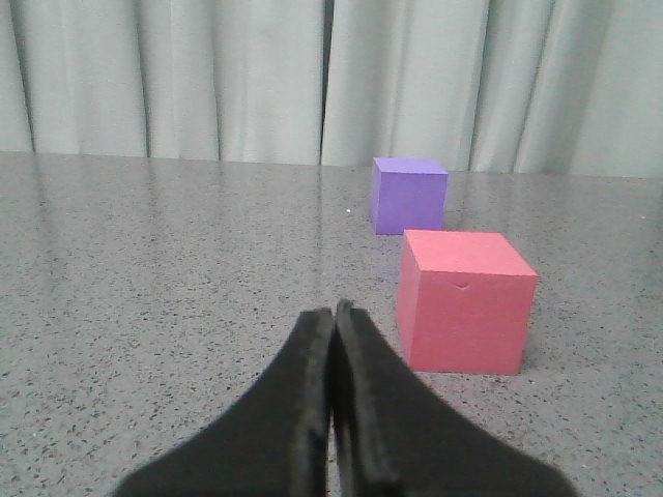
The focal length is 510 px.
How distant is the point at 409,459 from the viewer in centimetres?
6.2

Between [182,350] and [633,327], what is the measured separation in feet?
0.924

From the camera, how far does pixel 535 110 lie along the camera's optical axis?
0.706 m

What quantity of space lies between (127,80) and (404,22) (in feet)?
1.217

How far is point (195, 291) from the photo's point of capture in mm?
350

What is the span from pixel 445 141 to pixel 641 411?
506 mm

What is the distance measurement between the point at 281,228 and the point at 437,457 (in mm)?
418

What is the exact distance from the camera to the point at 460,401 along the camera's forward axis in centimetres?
25.4

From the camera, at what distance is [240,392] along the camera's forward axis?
0.827 ft

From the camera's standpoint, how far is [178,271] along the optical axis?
37.8 cm

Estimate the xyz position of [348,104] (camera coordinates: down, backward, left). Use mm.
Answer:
(-166, -693, -22)

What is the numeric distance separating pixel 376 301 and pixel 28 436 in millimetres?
210

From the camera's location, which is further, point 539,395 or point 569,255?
point 569,255

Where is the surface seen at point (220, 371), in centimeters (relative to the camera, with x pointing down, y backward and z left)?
(7.7, -26.8, 5.9)

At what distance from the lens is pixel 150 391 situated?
0.251m

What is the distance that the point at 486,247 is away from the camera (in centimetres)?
28.7

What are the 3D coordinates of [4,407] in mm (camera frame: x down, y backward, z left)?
(84, -236, 152)

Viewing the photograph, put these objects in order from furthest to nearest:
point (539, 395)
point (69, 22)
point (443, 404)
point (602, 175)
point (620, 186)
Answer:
point (602, 175)
point (620, 186)
point (69, 22)
point (539, 395)
point (443, 404)

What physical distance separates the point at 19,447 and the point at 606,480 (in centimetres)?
24.4

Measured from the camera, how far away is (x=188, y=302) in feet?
1.100

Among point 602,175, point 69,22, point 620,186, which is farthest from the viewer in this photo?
point 602,175

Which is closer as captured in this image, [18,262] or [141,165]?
[18,262]

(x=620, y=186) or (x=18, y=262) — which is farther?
(x=620, y=186)
